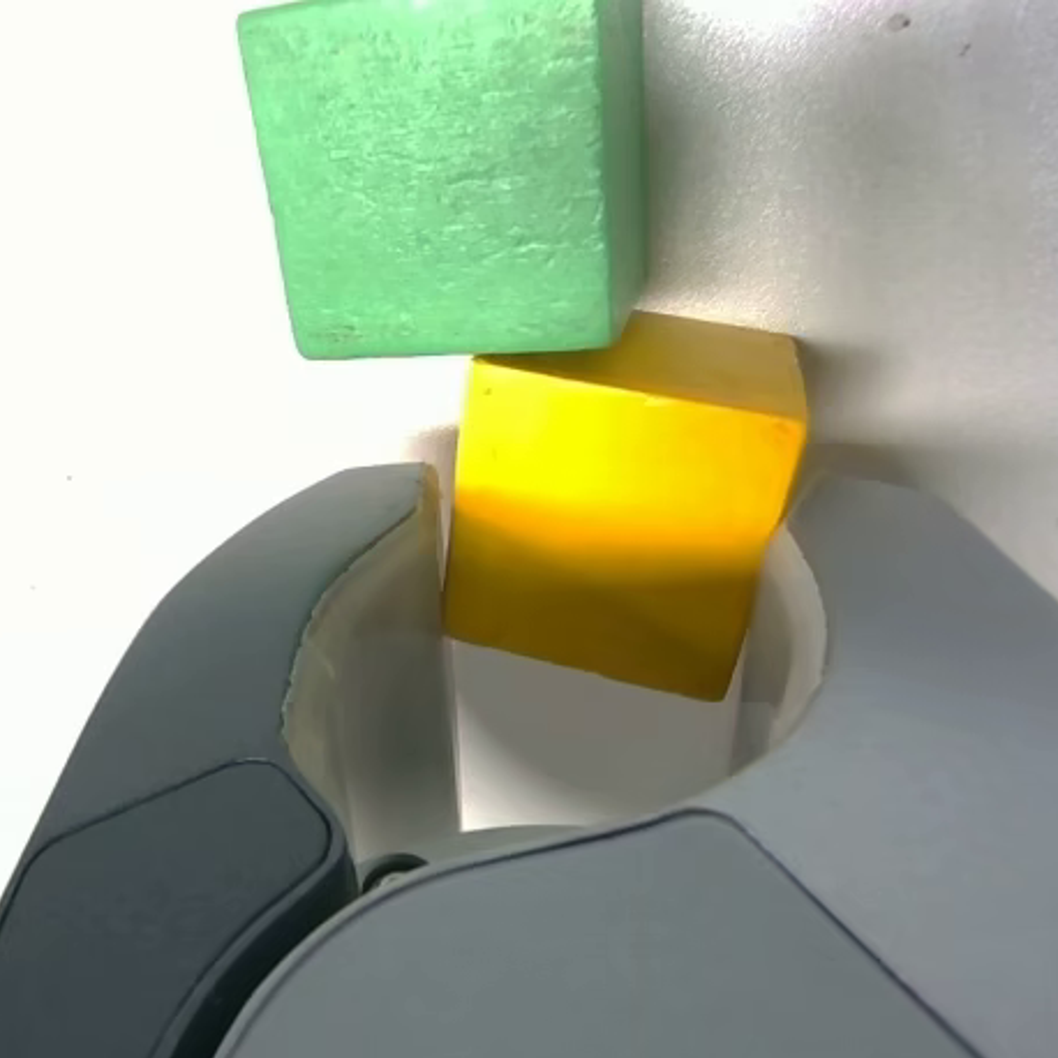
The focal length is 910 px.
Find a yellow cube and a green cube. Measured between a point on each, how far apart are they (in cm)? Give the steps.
Yellow cube: pixel (624, 472), depth ≈ 10.4 cm
Green cube: pixel (449, 144), depth ≈ 9.7 cm
Difference across the image ≈ 4.0 cm
Depth difference = 10.4 - 9.7 = 0.7 cm
Total distance = √(difference across the image² + depth difference²) = √(4.0² + 0.7²) = 4.1 cm
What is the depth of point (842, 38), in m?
0.112
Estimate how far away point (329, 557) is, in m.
0.099
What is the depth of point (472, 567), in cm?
11.6
